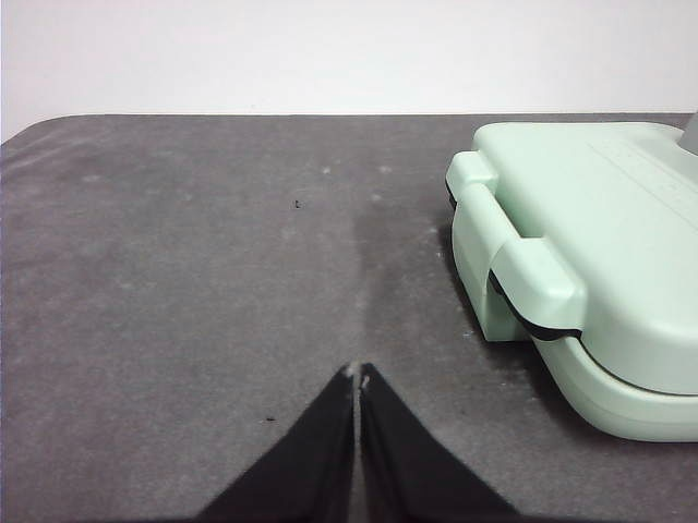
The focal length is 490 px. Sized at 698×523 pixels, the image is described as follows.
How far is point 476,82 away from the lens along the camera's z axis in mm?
691

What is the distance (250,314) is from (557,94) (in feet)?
1.937

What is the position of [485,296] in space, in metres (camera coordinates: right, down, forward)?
(0.073, 0.020, 0.283)

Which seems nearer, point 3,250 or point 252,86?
point 3,250

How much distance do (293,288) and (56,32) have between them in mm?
525

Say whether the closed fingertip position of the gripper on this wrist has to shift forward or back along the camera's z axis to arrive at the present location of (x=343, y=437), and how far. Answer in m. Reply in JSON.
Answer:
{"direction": "back", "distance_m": 0.030}

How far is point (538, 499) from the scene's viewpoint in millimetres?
221

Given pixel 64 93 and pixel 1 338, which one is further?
pixel 64 93

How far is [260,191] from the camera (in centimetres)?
48.1

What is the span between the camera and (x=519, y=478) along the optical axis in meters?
0.229

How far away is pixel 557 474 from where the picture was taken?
23.1cm

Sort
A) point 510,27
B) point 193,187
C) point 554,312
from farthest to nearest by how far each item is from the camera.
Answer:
point 510,27 > point 193,187 > point 554,312

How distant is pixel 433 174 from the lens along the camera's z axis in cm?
51.9

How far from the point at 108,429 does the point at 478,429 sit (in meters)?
0.185

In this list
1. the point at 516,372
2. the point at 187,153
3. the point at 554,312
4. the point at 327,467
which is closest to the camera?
the point at 327,467

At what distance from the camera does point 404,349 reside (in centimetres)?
30.0

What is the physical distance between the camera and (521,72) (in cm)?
68.9

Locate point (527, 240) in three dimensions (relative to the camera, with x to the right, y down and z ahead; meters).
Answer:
(0.087, -0.011, 0.255)

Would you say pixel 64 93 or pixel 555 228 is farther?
pixel 64 93

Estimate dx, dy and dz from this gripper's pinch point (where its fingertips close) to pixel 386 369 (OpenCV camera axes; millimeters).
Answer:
(16, 33, 162)

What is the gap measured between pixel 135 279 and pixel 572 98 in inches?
25.07

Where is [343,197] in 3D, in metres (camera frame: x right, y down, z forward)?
(-0.014, -0.062, 0.472)

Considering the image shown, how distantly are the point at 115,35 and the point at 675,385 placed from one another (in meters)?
0.694

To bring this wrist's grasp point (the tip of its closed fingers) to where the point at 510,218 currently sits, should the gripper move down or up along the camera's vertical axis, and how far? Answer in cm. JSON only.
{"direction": "up", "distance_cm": 5.6}

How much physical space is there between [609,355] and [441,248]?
20.1 centimetres

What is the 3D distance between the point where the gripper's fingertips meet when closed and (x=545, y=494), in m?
0.150

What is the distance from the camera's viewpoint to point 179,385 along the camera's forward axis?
10.78 inches
